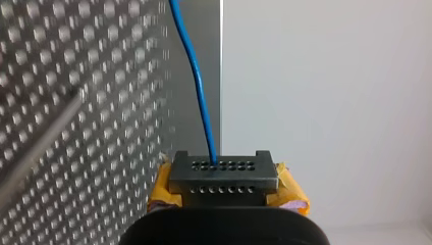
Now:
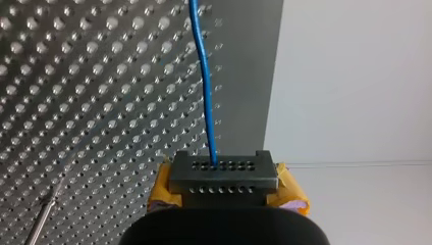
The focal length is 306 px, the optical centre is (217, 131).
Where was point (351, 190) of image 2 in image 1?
out of view
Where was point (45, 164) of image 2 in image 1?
out of view
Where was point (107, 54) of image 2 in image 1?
[93, 202]
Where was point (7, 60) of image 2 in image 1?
[18, 210]
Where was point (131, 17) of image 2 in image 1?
[112, 179]
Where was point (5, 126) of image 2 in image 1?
out of view
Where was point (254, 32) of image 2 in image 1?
hidden
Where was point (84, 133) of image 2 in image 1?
out of view
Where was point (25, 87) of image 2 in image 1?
[30, 226]
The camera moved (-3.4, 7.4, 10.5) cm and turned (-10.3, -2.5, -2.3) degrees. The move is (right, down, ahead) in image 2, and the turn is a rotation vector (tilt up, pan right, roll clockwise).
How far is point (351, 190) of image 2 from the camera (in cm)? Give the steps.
Match in image 1: out of view, so can't triangulate
Depth by eye: about 55.3 cm
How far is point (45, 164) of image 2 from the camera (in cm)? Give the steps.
Match in image 1: out of view, so can't triangulate
Depth by eye: about 33.1 cm
